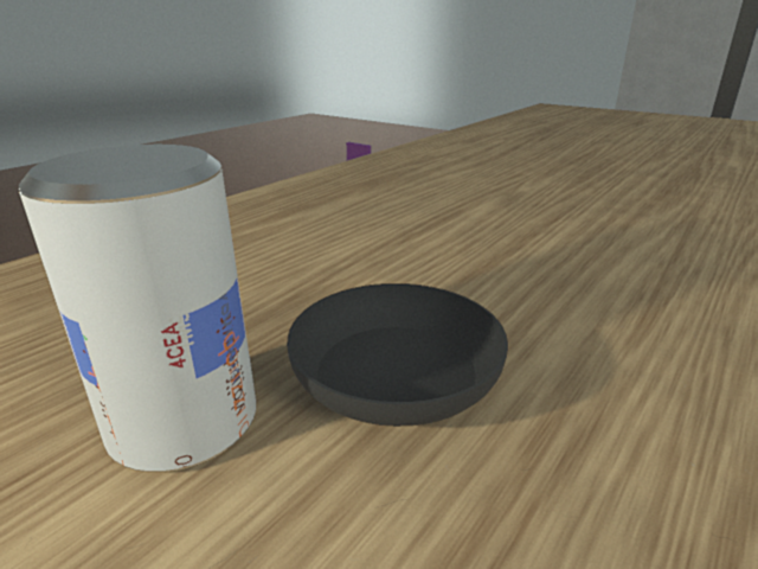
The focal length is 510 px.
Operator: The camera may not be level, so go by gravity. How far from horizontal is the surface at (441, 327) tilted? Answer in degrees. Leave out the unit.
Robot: 41
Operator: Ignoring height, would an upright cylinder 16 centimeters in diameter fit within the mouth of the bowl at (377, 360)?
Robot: No
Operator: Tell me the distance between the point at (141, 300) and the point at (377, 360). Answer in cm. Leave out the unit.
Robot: 13
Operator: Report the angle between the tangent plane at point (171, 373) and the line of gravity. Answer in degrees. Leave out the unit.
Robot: 0
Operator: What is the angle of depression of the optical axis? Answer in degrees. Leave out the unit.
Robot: 27
